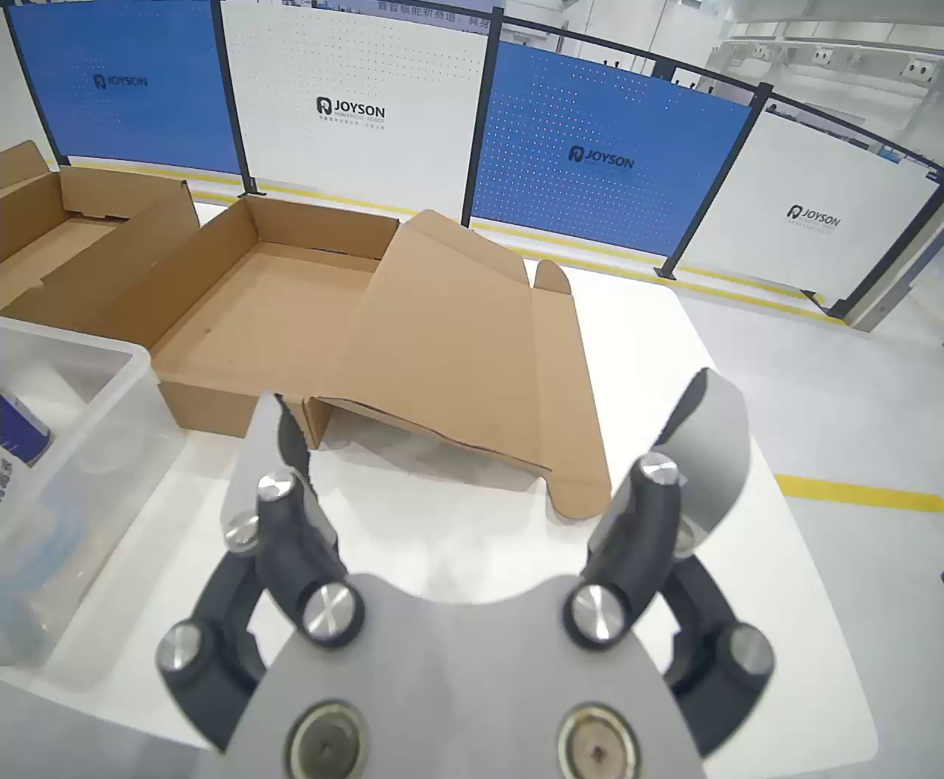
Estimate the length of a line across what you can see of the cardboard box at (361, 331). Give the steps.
True size ≈ 48.0 cm
Edge pixels: (137, 279), (589, 385)
Size in pixels = √((589 − 137)² + (385 − 279)²) = 464 px
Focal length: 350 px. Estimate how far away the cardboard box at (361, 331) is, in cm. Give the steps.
Depth = focal length × true size ÷ size in pixels = 350 × 48.0 ÷ 464 = 36.2 cm
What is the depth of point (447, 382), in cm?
31.1
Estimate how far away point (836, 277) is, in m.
2.34
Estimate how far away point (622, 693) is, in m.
0.05
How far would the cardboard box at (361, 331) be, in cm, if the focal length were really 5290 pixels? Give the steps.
Depth = focal length × true size ÷ size in pixels = 5290 × 48.0 ÷ 464 = 547.2 cm
